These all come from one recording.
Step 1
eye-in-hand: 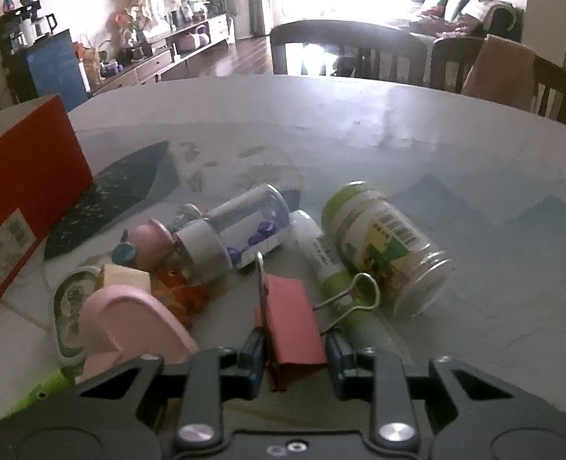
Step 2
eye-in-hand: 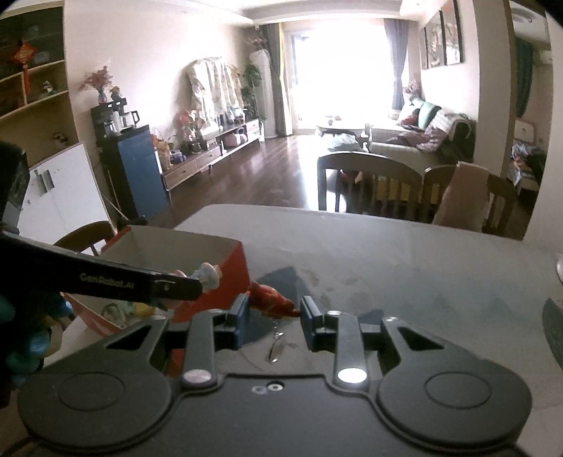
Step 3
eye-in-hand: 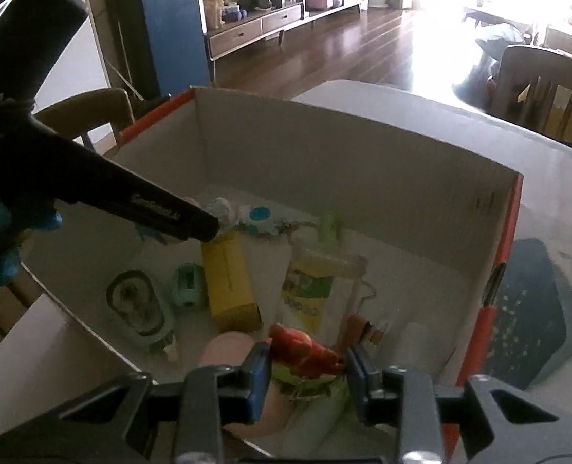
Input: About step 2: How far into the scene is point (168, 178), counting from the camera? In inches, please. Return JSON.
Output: {"result_in": 99.8}
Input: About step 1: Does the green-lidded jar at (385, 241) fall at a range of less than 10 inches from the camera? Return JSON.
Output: {"result": true}
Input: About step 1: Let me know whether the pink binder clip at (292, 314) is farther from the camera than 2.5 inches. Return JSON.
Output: {"result": true}
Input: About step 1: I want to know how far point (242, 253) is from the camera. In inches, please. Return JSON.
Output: {"result_in": 8.2}
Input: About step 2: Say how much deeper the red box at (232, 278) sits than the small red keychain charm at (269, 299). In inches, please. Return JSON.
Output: {"result_in": 10.3}
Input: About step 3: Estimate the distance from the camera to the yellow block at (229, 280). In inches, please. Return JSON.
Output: {"result_in": 10.3}
